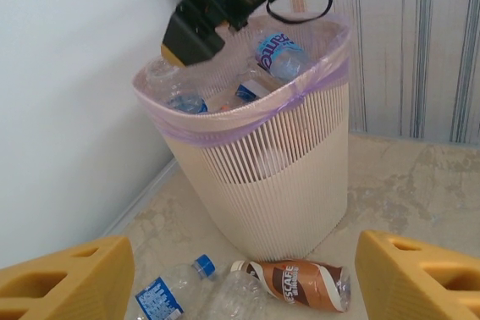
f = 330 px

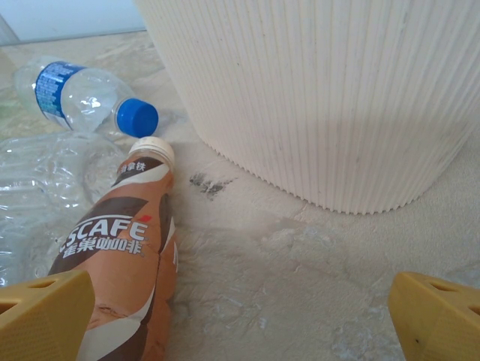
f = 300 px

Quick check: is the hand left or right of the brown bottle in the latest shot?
Right
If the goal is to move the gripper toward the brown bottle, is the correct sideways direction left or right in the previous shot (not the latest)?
Right
